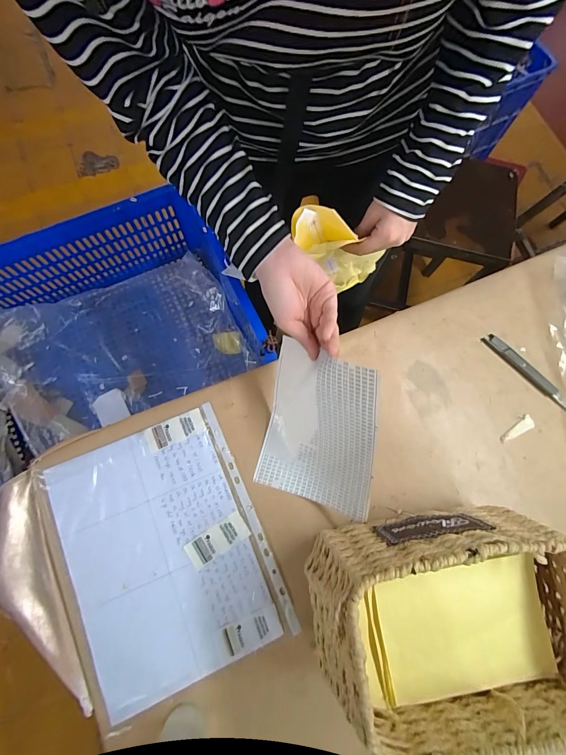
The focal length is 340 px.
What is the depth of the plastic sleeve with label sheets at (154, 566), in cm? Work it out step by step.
Opposite edges: (111, 442), (206, 676)
True size ≈ 31.2 cm
Size in the image = sqrt((206 - 111)^2 + (676 - 442)^2) = 253 px
Distance = focal length * true size / size in the image = 340 * 31.2 / 253 = 41.9 cm
